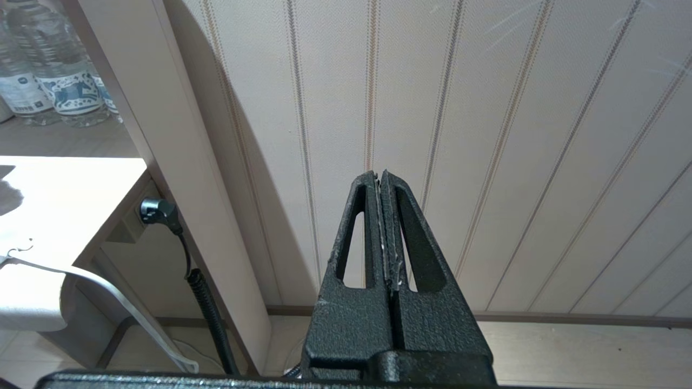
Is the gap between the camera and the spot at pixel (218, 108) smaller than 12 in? No
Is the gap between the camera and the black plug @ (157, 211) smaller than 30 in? Yes
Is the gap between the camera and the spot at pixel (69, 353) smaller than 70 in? Yes
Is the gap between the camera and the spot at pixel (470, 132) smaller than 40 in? Yes
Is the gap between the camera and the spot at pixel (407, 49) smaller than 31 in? Yes
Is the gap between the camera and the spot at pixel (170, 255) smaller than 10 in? No
